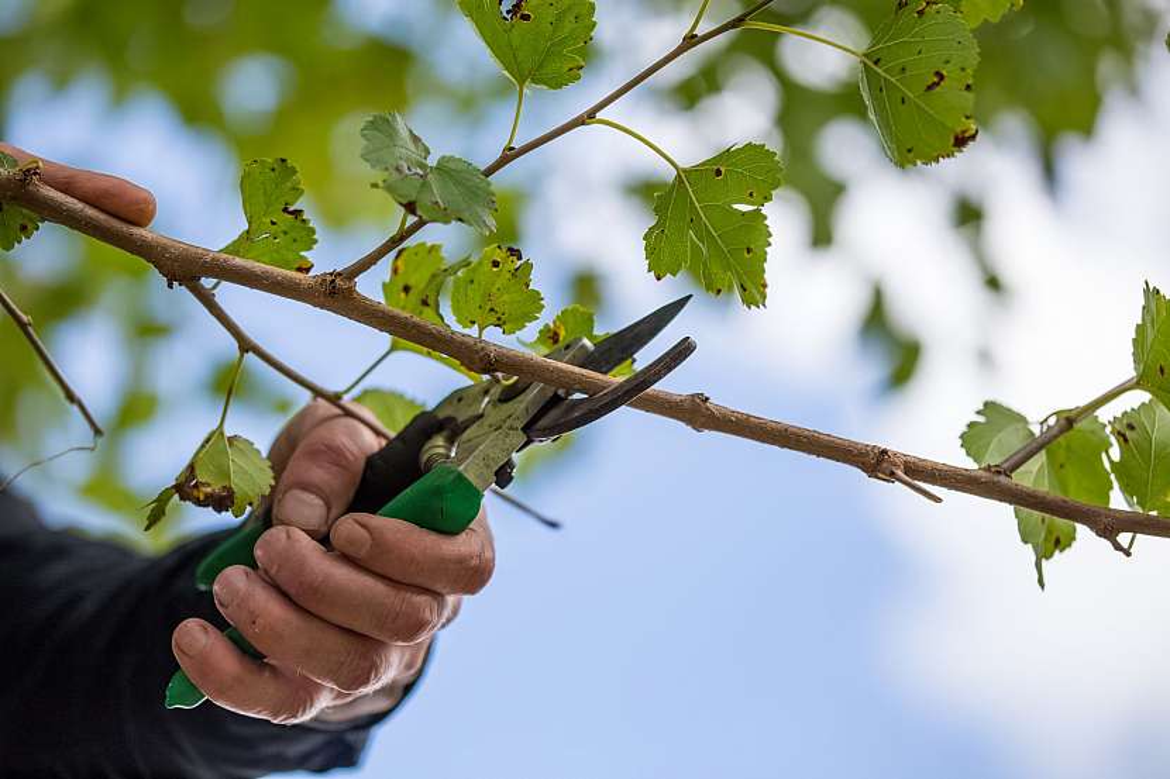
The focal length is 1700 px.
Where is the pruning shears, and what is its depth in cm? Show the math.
Location: (467, 451)
Edges: (167, 688), (687, 299)
Apparent span = sqrt((687 - 167)^2 + (688 - 299)^2) = 649 px
Actual span ≈ 20.5 cm
Depth = focal length * actual span / apparent span = 1700 * 20.5 / 649 = 53.7 cm
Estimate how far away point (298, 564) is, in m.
0.545
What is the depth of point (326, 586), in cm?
54.3
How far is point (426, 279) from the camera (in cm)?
54.8
